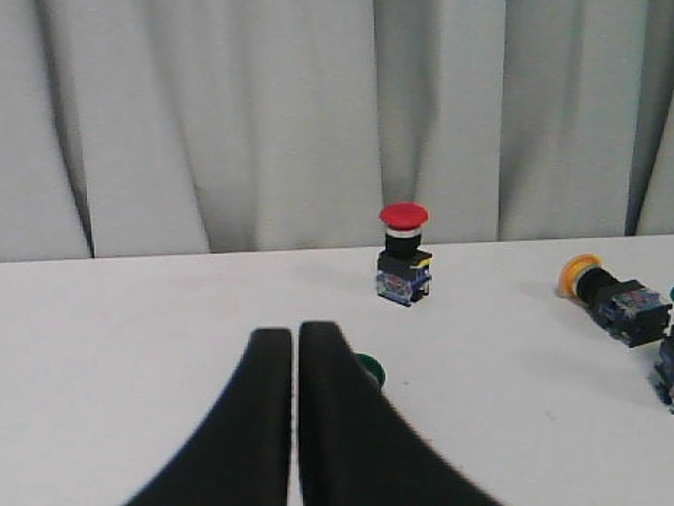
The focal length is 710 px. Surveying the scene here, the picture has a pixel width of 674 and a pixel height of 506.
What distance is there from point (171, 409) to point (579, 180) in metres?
0.417

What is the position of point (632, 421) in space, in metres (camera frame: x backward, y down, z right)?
(-0.456, 0.102, 0.181)

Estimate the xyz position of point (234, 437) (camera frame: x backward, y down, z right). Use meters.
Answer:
(-0.085, 0.021, -0.012)

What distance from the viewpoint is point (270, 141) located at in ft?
2.113

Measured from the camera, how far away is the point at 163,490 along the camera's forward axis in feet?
0.236

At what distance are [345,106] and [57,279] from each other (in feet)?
1.030

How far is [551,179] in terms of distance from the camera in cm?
66.6

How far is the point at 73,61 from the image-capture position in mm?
600

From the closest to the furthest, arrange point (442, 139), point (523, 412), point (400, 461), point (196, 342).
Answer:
point (400, 461) < point (523, 412) < point (196, 342) < point (442, 139)

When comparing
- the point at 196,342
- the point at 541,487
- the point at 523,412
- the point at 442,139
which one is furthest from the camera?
the point at 442,139

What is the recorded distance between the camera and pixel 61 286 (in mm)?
648

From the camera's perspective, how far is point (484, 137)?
2.106 feet

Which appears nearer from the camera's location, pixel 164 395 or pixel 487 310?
pixel 164 395

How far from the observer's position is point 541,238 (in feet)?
2.291

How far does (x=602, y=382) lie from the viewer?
0.493m

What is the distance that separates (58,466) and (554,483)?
290mm

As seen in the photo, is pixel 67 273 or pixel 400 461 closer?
pixel 400 461

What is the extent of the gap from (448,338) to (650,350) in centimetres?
13.9

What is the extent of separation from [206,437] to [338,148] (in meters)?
0.575

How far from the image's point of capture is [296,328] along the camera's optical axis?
22.40 inches

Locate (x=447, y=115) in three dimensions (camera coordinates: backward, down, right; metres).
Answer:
(-0.624, -0.122, 0.097)

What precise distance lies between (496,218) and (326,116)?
19.6cm

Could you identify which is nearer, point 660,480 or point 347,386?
point 347,386
